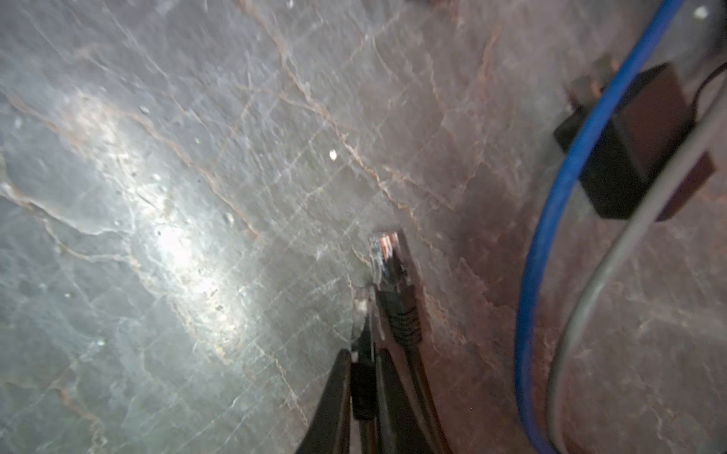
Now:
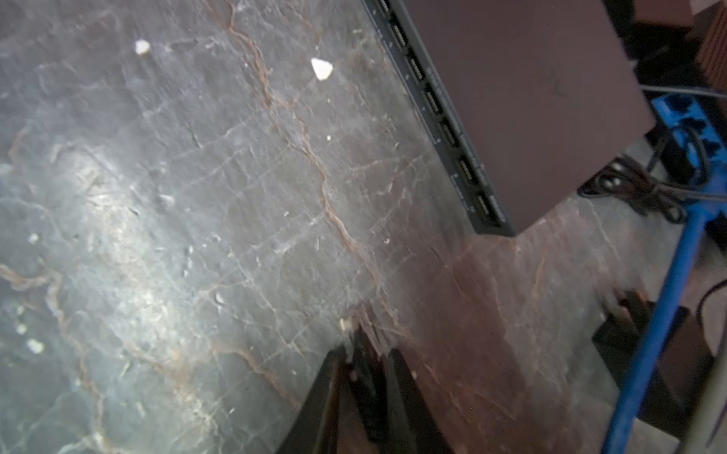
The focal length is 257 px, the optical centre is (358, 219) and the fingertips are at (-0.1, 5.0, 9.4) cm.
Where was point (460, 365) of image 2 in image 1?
[389, 147]
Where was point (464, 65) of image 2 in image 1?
out of view
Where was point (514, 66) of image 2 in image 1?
out of view
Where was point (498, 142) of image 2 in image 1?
out of view
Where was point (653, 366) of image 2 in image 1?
[607, 117]
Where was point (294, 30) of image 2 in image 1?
out of view
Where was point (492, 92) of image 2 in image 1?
out of view
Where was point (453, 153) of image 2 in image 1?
out of view
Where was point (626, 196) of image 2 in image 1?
out of view
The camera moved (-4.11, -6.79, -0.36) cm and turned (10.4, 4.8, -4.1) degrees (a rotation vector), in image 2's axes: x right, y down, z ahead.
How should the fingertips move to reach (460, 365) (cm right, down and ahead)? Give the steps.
In image 1: (389, 147)
Lens distortion: small
Corrected for the turn = (389, 147) rotated by (-10.4, -4.8, 4.1) degrees = (370, 197)
Shift in y = 197 - 365 = -168 px
Pixels from centre = 197 - 219 = -22 px
Depth = (focal length * move down - pixels from centre * move ahead) / shift = (257 * (-6.79) - (-22) * (-0.36)) / (-168) = (-1745.03 - 7.92) / (-168) = -1752.95 / (-168) = 10.4 cm
Right of the camera ≈ 4.2 cm
Down from the camera ≈ 5.5 cm
Offset = (right, down, depth) - fingertips = (4.2, 5.5, 10.4) - (-0.1, 5.0, 9.4) = (4.3, 0.5, 1.0) cm
Would closing now pinch that exact spot? maybe
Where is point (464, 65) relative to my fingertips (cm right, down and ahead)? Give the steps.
In image 1: out of view, so can't triangulate
Depth ≈ 9.5 cm
Right of the camera ≈ 3.9 cm
Down from the camera ≈ -5.4 cm
Offset = (right, down, depth) - fingertips = (3.9, -5.4, 9.5) - (-0.1, 5.0, 9.4) = (4.0, -10.4, 0.1) cm
Would closing now pinch that exact spot? no
